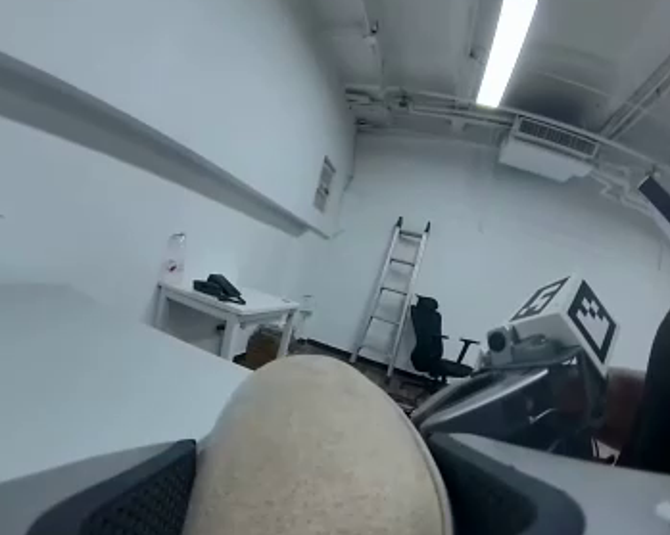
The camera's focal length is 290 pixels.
(1) i need the depth for point (419, 93)
Solution: 2.63 m
(2) Distance of point (214, 221) from the lens?
Solution: 1.75 m
(3) Is point (465, 386) further back in the scene than point (392, 152)? (yes/no)
Solution: no
(4) I want to know how far point (465, 386) is from point (214, 221).
Solution: 1.80 m
(5) i need the depth for point (417, 190)
Solution: 3.40 m
(6) Tell me how far into the scene point (463, 342) sits, measured from the camera.
Solution: 3.03 m
(7) How far from the camera would you say point (469, 363) is?
Solution: 2.95 m
